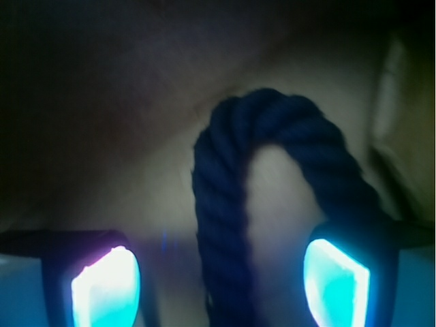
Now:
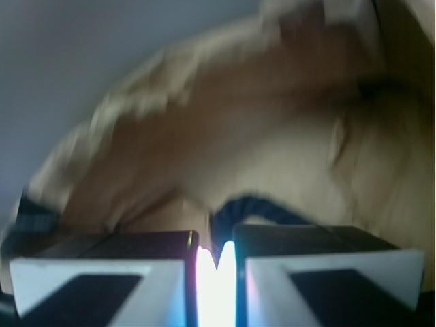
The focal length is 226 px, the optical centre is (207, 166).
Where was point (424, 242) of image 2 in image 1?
out of view
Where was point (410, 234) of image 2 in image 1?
out of view
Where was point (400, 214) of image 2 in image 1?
out of view
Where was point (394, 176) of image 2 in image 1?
out of view
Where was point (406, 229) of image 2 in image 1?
out of view
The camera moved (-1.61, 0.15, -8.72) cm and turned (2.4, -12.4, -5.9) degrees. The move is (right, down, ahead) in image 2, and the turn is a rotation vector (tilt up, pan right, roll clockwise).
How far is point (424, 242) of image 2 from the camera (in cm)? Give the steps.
Match in image 1: out of view, so can't triangulate
Depth ~ 12.1 cm
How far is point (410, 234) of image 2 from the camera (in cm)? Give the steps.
Match in image 1: out of view, so can't triangulate
Depth ~ 12.5 cm
